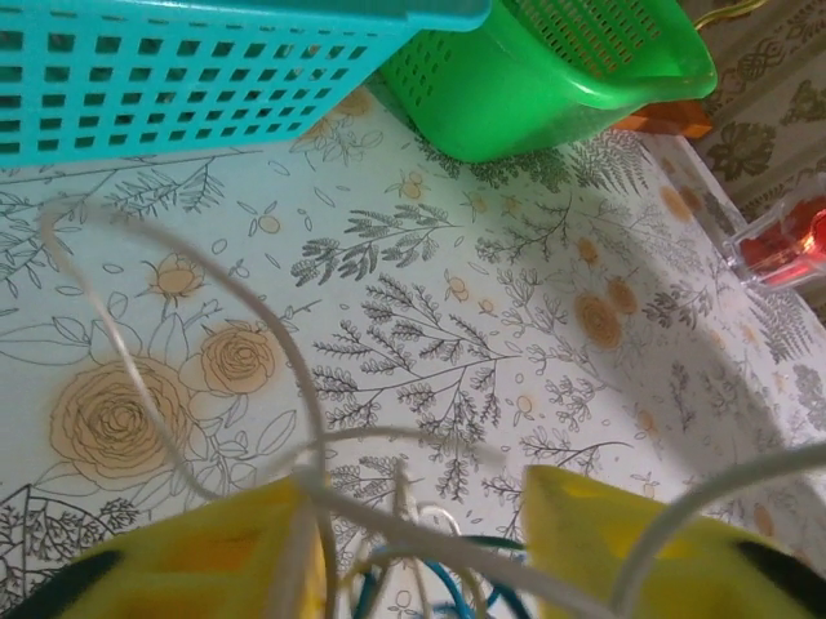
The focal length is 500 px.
How far do the fingertips need to slide left or right to match up with the green basket at pixel 551,70?
(A) left 2.2 inches (B) right 2.2 inches
B
Sideways move to line up with the teal basket at pixel 107,78, please.
(A) right 3.6 inches (B) left 3.6 inches
B
After going 4.1 inches forward, am I still short of the green basket at pixel 551,70?
(A) No (B) Yes
B
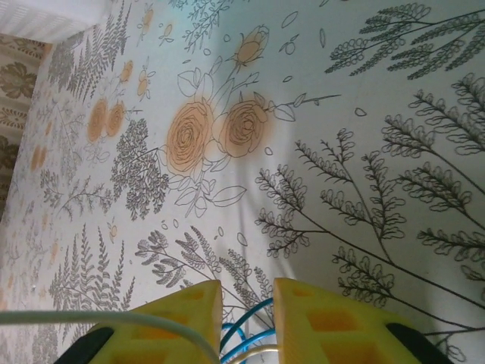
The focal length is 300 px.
How far do the fingertips need to slide left or right to match up with the white perforated plastic basket at pixel 42,20?
(A) left 7.8 inches (B) right 7.8 inches
A
After going 6 inches forward, am I still short of the white perforated plastic basket at pixel 42,20?
(A) Yes (B) No
A
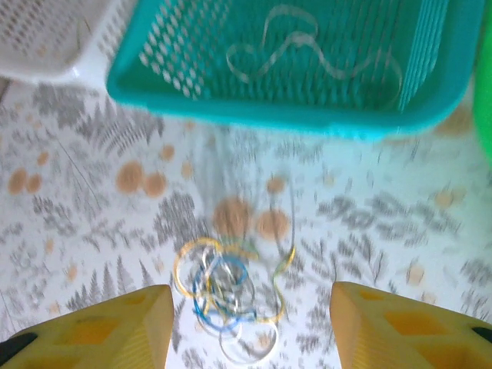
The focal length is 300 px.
How far do the fingertips need to slide left or right to match up with the teal basket at pixel 371,69?
(A) left 4.5 inches (B) right 4.5 inches
B
After going 20 inches forward, am I still short of the teal basket at pixel 371,69?
(A) No (B) Yes
A
